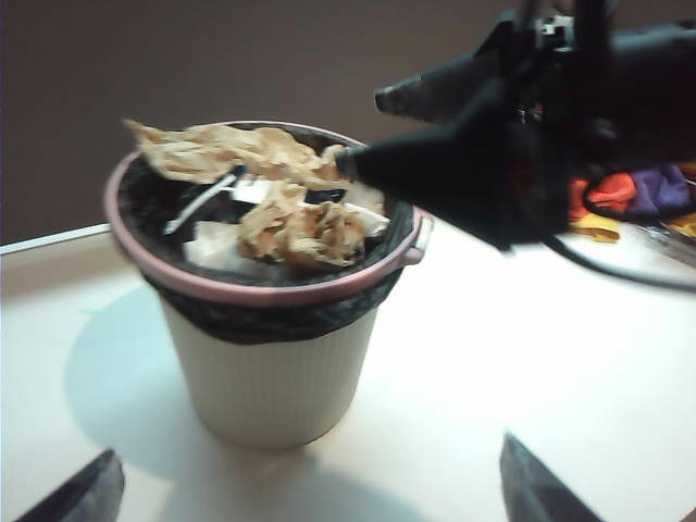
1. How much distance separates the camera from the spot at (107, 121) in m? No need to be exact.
roughly 0.64m
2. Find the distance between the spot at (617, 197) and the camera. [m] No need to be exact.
roughly 0.91m
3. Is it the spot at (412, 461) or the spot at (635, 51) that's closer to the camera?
the spot at (635, 51)
